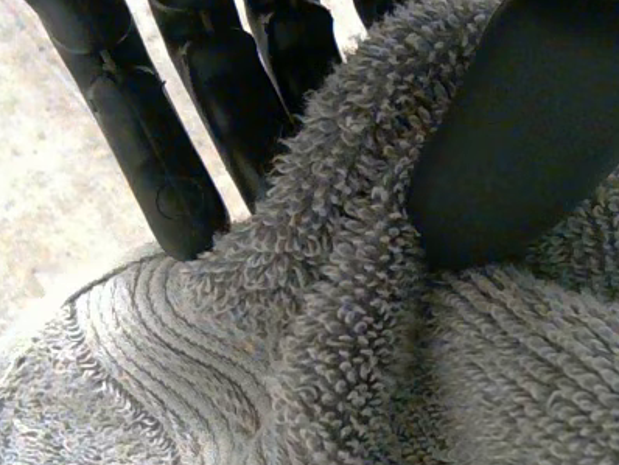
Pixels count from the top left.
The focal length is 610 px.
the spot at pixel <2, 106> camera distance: 0.620 m.
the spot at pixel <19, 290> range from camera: 0.618 m.
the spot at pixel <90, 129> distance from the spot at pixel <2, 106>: 0.081 m.
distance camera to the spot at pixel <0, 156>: 0.617 m.
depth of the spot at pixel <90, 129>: 0.652 m.
